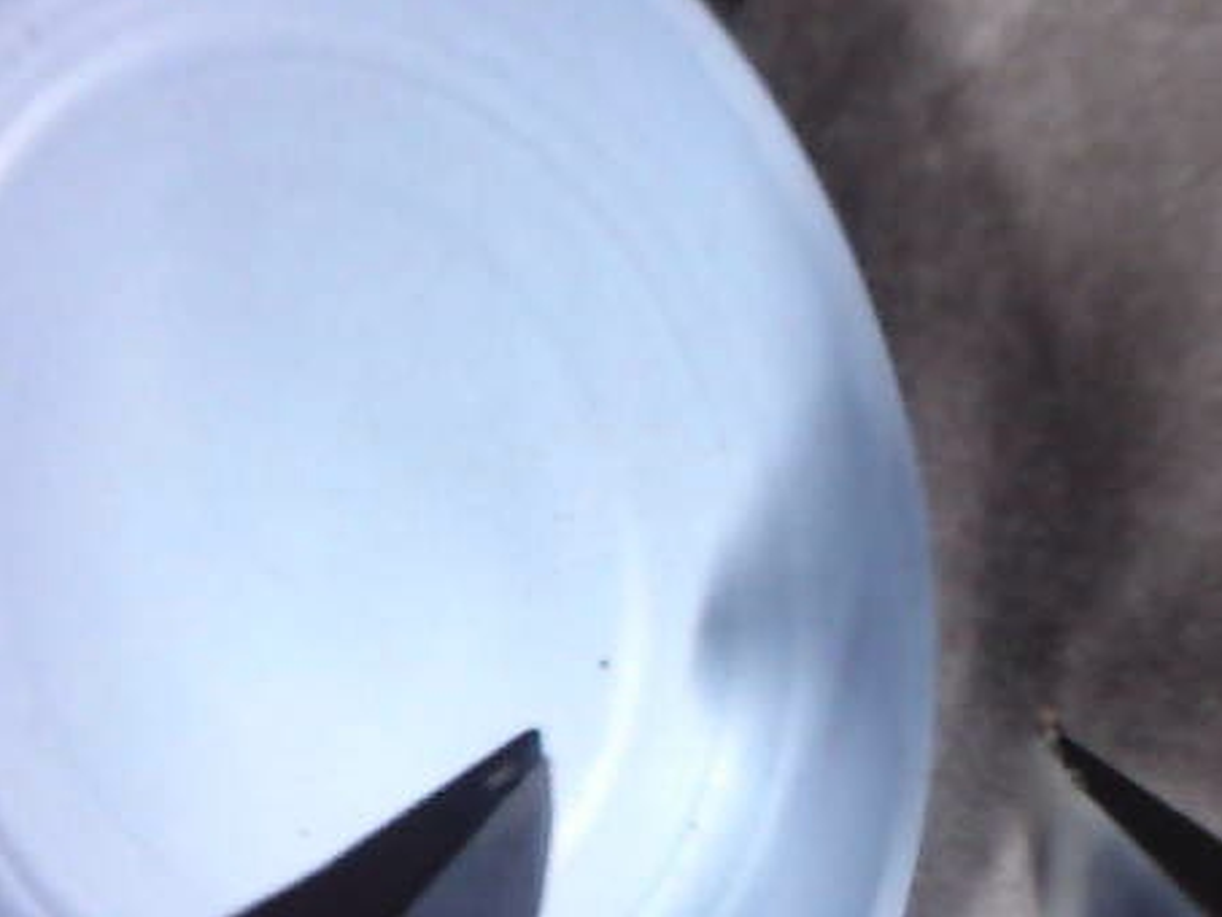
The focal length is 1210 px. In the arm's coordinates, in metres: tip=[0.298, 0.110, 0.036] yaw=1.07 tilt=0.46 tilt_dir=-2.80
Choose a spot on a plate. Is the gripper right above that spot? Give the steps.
Plate: at (233, 370)
Going straight down, the gripper lands at: (863, 766)
Gap right in the picture ~ -0.094 m
Gap up in the picture ~ 0.048 m
Picture right, in the arm's axes = (cos(yaw), sin(yaw)) = (cos(1.07), sin(1.07)) = (0.480, 0.877)
Picture up, in the arm's axes = (-sin(yaw), cos(yaw)) = (-0.877, 0.480)
Move = gap right * picture right + gap up * picture up = -0.094 * (0.480, 0.877) + 0.048 * (-0.877, 0.480) = (-0.087, -0.059) m
New position = tip + move = (0.298, 0.110) + (-0.087, -0.059) = (0.211, 0.051) m
Distance to move = sqrt((-0.087)**2 + (-0.059)**2) = 0.105 m
Lined up (within 0.02 m)? 0.105 >= 0.02, so no
